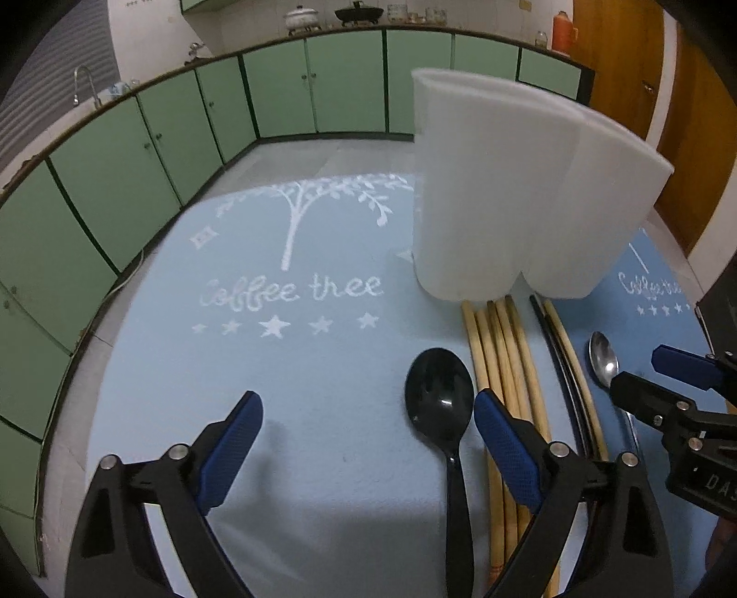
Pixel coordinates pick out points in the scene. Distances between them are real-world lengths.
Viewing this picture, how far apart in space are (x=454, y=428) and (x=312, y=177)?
4.646 ft

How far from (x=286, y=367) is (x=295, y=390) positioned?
15 mm

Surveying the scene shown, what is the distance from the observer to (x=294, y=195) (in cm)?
24.3

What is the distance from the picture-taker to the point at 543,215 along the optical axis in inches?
4.47

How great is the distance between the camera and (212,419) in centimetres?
13.1

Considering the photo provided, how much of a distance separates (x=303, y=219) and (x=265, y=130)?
1.97 metres

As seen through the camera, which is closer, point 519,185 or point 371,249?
point 519,185

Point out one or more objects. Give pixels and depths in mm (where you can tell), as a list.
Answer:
- metal spoon [602,359]: 131 mm
- sink tap [90,79]
- black spoon [440,400]: 117 mm
- white two-compartment utensil holder [506,192]: 101 mm

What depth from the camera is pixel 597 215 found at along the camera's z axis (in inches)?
4.19

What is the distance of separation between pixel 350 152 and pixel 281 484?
1665mm

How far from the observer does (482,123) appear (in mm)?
77

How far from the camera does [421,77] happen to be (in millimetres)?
93

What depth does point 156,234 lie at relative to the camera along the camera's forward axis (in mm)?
1111

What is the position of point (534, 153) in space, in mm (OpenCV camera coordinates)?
(64, -62, 83)

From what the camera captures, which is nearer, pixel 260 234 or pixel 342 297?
pixel 342 297

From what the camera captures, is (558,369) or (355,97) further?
(355,97)

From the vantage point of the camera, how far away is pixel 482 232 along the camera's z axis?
123 millimetres

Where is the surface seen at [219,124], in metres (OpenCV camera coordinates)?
(-0.898, -1.133, 1.242)
